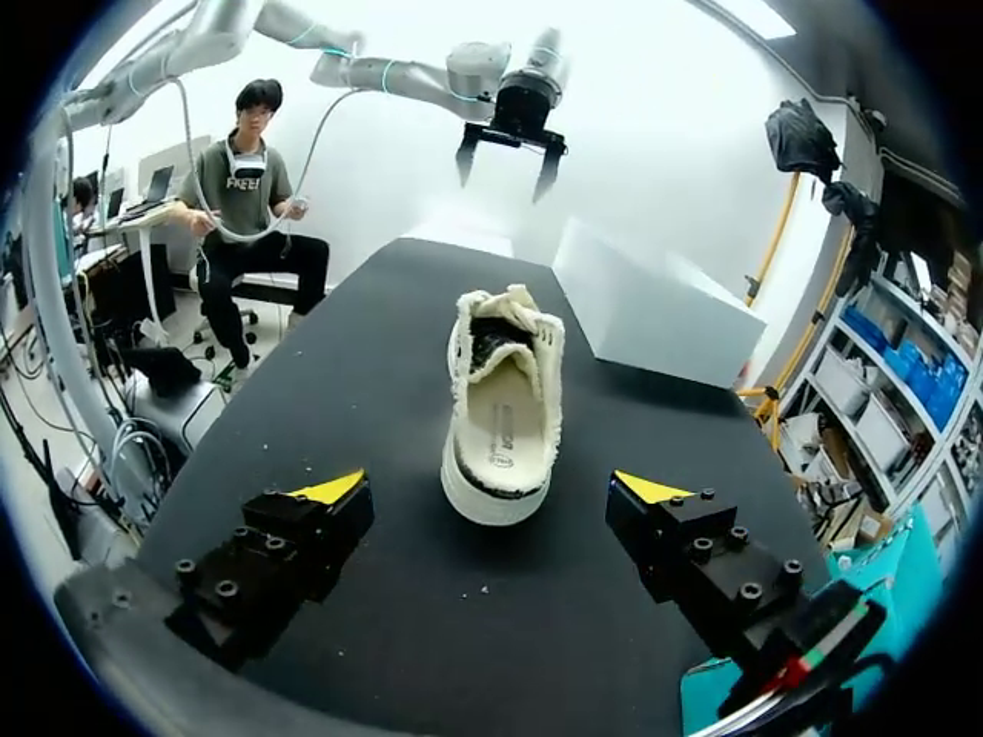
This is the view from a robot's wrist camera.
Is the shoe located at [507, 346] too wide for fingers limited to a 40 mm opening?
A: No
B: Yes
B: Yes
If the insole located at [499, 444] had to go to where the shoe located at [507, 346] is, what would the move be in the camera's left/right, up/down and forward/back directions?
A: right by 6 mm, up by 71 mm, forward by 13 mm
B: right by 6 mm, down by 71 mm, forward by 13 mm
A: right by 6 mm, up by 71 mm, forward by 13 mm
